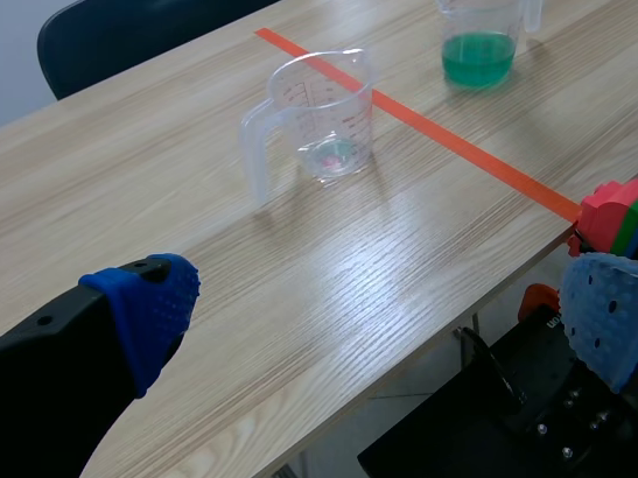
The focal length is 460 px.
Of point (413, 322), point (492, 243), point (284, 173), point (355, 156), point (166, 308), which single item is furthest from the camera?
point (284, 173)

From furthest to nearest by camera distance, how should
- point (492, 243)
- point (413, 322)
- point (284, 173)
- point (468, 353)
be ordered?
point (468, 353) → point (284, 173) → point (492, 243) → point (413, 322)

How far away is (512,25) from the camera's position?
45.4 centimetres

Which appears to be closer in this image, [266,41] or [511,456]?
[511,456]

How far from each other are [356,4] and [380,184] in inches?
15.84

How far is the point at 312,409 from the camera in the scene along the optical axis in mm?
291

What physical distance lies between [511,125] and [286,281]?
26.8 cm

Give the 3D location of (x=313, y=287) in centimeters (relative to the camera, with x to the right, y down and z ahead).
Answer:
(-0.4, 3.8, 35.6)

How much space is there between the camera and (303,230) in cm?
39.8

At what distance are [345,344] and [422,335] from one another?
5.4 cm

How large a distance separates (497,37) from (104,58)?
53.7cm

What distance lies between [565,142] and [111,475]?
0.446 metres

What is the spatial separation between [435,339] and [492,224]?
0.112 m

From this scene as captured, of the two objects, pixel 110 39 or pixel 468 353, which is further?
pixel 110 39

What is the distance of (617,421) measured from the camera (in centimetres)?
42.4

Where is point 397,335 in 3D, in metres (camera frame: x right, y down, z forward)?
(0.054, 0.067, 0.314)

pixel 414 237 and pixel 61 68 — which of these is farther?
pixel 61 68

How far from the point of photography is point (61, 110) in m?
0.626

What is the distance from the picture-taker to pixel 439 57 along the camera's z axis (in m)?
0.546

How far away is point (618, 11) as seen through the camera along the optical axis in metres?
0.546

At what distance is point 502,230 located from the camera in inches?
14.10

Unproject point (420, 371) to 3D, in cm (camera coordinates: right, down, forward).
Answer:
(23.7, 30.9, 104.8)

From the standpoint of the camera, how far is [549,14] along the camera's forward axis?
568 mm
